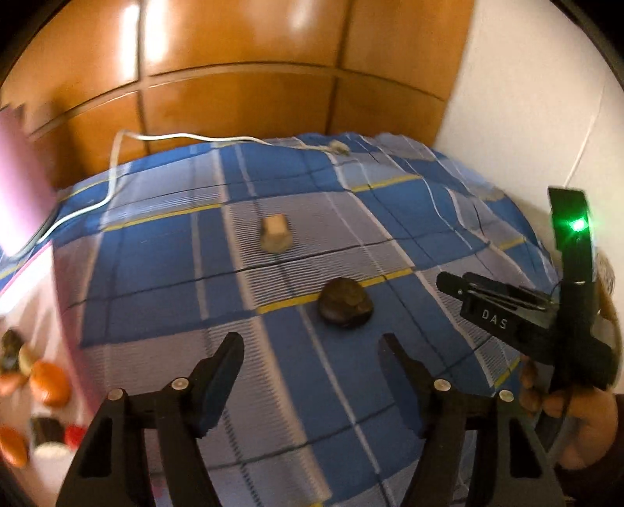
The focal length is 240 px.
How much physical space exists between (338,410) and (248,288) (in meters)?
0.121

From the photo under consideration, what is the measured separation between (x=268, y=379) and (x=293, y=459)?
0.190 ft

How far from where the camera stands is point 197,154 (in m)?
0.334

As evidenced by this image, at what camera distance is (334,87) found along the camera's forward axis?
390mm

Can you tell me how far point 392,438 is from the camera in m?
0.127

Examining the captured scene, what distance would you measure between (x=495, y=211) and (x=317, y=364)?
1.648 feet

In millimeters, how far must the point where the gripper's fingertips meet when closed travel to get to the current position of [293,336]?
48

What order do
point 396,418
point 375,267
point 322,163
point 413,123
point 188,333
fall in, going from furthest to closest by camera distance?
point 413,123, point 322,163, point 375,267, point 188,333, point 396,418

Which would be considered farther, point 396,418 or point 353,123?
point 353,123

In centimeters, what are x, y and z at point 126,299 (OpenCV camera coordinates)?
(-16.4, 2.5, 16.8)

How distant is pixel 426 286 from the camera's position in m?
0.226

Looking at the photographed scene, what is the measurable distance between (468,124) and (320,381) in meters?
0.726

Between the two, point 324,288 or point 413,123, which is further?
point 413,123

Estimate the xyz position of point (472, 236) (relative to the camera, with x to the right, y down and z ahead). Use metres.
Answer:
(0.247, -0.053, 0.302)

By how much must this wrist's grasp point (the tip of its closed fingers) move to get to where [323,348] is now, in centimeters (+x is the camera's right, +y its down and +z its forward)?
(1.1, 2.2, 4.1)

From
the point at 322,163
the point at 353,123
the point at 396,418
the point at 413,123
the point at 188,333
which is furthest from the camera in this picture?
the point at 413,123

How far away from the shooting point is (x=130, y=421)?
0.155 feet

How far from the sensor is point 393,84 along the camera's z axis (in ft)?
1.357

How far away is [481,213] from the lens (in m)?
0.318

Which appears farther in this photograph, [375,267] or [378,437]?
[375,267]

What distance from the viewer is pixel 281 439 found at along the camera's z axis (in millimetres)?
122

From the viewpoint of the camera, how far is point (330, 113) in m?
0.439

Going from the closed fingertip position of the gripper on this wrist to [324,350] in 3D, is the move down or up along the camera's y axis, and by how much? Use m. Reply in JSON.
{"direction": "down", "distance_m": 0.023}

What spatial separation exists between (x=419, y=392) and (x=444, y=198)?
13.82 inches

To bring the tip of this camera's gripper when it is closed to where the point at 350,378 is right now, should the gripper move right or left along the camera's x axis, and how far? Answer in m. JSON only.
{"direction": "right", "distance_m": 0.029}

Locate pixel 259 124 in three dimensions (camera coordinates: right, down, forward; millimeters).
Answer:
(-99, -293, 405)

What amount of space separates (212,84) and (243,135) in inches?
5.12
